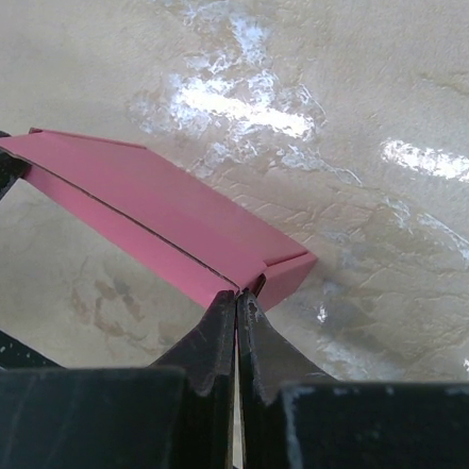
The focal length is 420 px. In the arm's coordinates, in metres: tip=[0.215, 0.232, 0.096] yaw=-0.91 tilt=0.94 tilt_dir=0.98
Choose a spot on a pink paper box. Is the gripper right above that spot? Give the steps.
Pink paper box: pixel (181, 228)
Where the gripper would land: (277, 288)
Error right in the image ≈ -0.026 m
Error up in the image ≈ 0.027 m
Image right, in the arm's axes = (cos(yaw), sin(yaw)) = (cos(-0.91), sin(-0.91)) = (0.614, -0.790)
Image up, in the arm's axes = (-sin(yaw), cos(yaw)) = (0.790, 0.614)
Move = error right * image right + error up * image up = -0.026 * (0.614, -0.790) + 0.027 * (0.790, 0.614) = (0.005, 0.037) m
Target = tip + move = (0.215, 0.232) + (0.005, 0.037) = (0.220, 0.269) m
Distance to move = sqrt(0.005^2 + 0.037^2) = 0.037 m
Lined up (within 0.02 m)? 0.037 >= 0.02, so no
